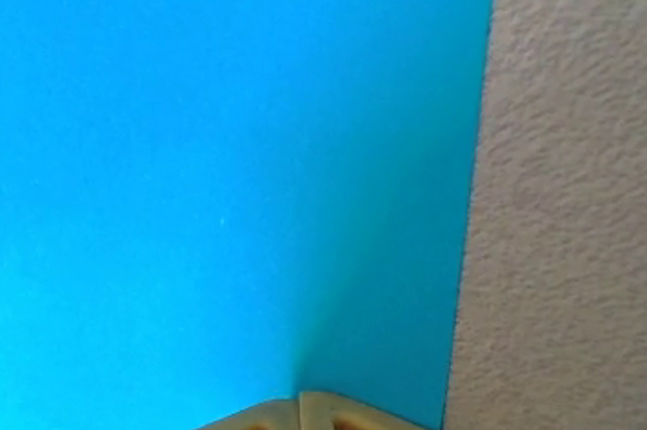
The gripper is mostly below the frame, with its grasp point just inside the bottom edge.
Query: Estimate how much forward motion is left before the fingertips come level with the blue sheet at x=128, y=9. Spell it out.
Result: Ten millimetres
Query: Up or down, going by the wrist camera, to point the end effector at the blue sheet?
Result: Up
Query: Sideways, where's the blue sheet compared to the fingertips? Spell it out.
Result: Twenty millimetres to the left
